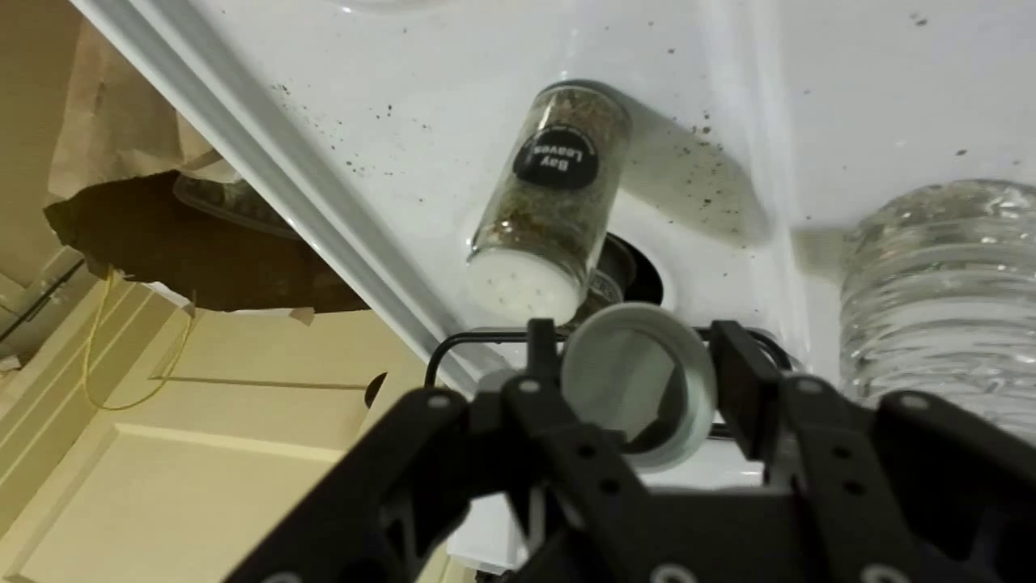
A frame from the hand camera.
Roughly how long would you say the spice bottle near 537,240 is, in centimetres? 9.2
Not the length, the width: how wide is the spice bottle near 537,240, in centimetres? 3.8
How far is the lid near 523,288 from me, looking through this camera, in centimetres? 18.9
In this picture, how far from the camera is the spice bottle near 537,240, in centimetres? 17.9
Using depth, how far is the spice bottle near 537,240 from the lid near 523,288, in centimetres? 1.8
